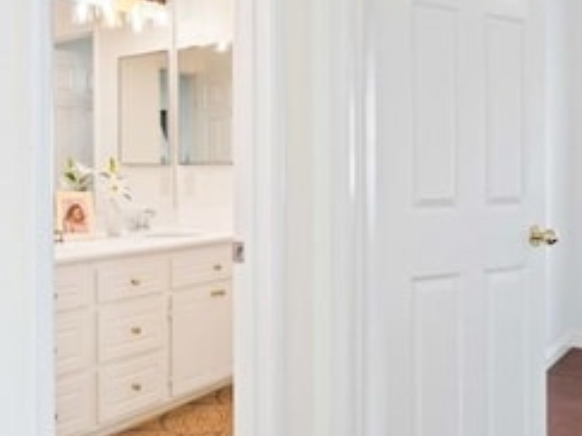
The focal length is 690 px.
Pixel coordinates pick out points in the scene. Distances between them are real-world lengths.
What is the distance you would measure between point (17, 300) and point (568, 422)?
3.39 m

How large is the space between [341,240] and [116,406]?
66.5 inches

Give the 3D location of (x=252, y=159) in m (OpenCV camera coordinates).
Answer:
(-0.12, -0.17, 1.93)

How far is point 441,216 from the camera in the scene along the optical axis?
231 centimetres

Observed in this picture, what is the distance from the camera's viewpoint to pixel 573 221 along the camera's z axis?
526 centimetres

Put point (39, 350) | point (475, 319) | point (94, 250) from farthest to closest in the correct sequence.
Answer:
point (94, 250) > point (475, 319) > point (39, 350)

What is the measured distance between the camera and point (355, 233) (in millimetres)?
2068

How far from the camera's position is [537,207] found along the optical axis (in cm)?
267

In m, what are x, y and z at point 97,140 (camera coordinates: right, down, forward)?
(-1.16, -0.46, 3.94)

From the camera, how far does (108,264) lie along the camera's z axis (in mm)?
3085

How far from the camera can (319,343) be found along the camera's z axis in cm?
210

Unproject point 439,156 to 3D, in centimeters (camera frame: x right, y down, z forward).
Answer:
(44, -20, 229)

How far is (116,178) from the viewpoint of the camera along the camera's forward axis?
3.89 meters

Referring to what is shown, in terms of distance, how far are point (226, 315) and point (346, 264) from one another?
194 centimetres

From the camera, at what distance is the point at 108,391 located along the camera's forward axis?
3135 mm

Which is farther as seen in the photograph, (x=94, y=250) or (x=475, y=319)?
(x=94, y=250)

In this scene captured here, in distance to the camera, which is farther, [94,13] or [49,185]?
[94,13]

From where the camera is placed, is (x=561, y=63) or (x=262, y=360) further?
(x=561, y=63)

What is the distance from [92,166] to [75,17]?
2.82 ft

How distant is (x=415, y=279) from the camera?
88.4 inches

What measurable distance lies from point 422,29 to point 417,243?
0.66 meters

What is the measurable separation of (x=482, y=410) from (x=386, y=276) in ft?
2.12

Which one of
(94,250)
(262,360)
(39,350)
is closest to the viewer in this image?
(39,350)
